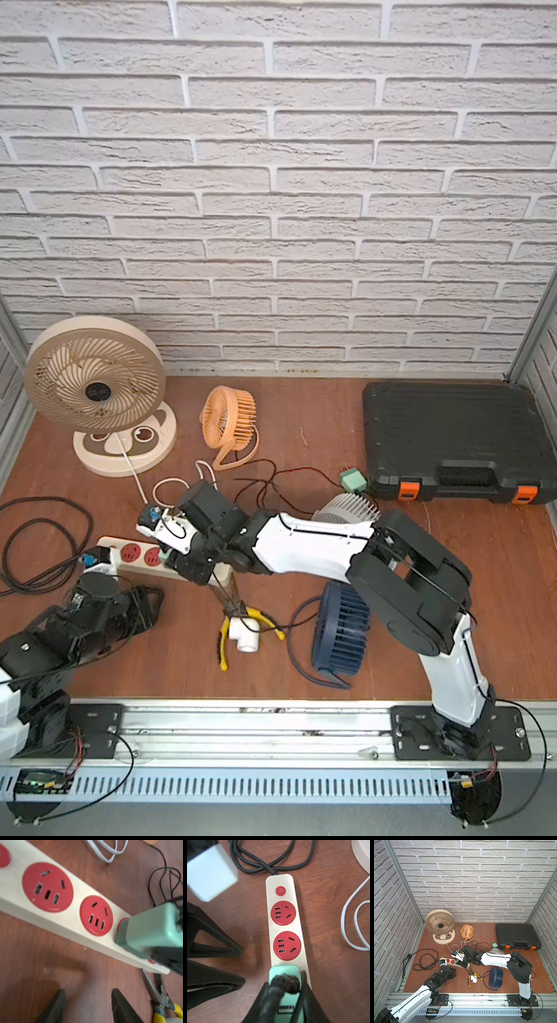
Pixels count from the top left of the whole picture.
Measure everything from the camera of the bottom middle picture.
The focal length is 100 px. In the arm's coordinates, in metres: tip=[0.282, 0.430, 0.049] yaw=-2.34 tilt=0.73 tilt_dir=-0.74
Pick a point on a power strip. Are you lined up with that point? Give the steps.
Power strip: pixel (286, 928)
Going straight down, the gripper lands at: (287, 988)
Gap right in the picture ≈ -0.002 m
Gap up in the picture ≈ 0.064 m
Picture right, in the arm's axes = (cos(yaw), sin(yaw)) = (cos(-2.34), sin(-2.34)) = (-0.696, -0.718)
Picture up, in the arm's axes = (-sin(yaw), cos(yaw)) = (0.718, -0.696)
Move = gap right * picture right + gap up * picture up = -0.002 * (-0.696, -0.718) + 0.064 * (0.718, -0.696) = (0.047, -0.043) m
New position = tip + move = (0.282, 0.430) + (0.047, -0.043) = (0.329, 0.387) m
Distance to move = sqrt(0.047^2 + (-0.043)^2) = 0.064 m
Lined up (within 0.02 m)? 0.064 >= 0.02, so no
